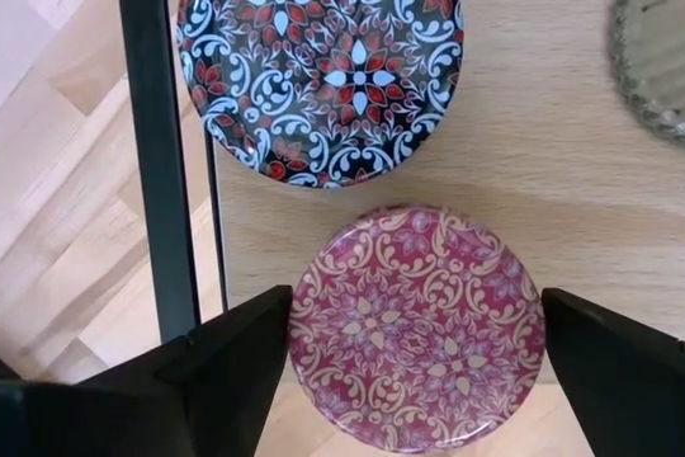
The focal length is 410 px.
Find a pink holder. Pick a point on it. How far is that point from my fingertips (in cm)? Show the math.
Where the fingertips would meet: at (414, 304), depth ≈ 11.0 cm
Pink holder: at (416, 326), depth ≈ 9.2 cm
Ahead = object depth − fingertip depth = 9.2 − 11.0 = -1.8 cm
Right of the fingertips ≈ -0.1 cm
Down from the fingertips ≈ 0.2 cm
Straight-line distance = √(ahead² + right² + down²) = √((-1.8)² + (-0.1)² + 0.2²) = 1.8 cm
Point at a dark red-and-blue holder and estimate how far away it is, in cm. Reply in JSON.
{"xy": [320, 78], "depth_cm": 8.5}
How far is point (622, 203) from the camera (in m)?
0.130
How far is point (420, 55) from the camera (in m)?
0.084
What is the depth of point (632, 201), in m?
0.129
